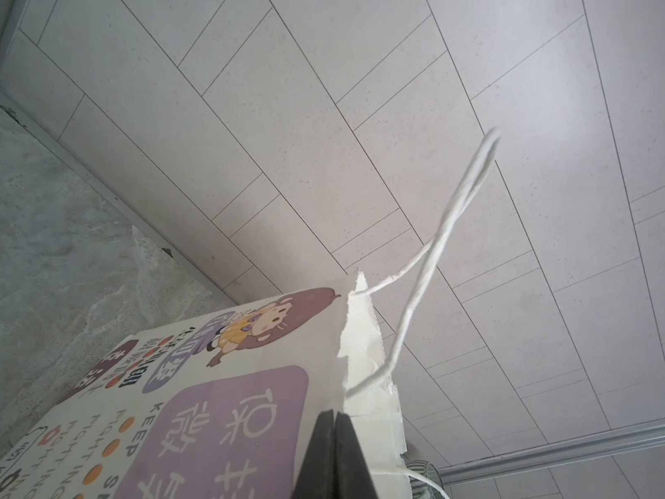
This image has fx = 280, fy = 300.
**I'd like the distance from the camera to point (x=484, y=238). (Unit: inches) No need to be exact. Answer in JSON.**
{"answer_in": 17}

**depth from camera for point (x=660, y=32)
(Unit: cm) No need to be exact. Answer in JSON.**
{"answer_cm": 31}

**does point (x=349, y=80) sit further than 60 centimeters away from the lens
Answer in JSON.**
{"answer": false}

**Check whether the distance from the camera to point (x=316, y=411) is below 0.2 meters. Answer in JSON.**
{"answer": true}

